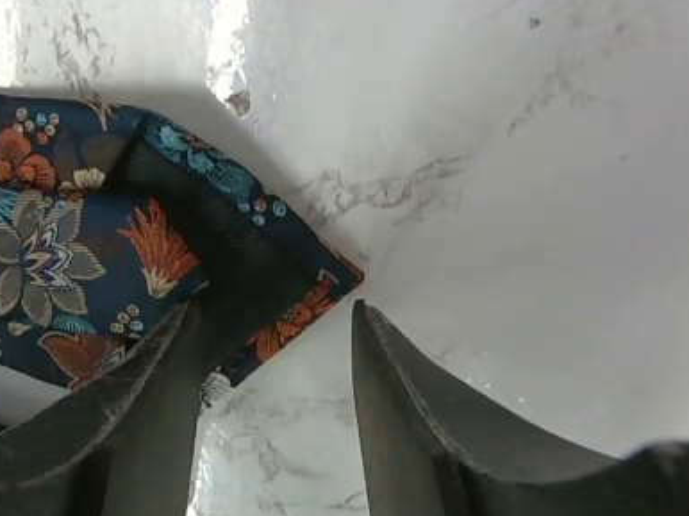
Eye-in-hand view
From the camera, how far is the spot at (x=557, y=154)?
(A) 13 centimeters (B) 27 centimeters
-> (A)
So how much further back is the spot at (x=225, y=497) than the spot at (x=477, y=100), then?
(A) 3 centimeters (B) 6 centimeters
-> (B)
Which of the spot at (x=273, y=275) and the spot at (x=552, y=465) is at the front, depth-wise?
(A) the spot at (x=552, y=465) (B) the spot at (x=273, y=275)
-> (A)
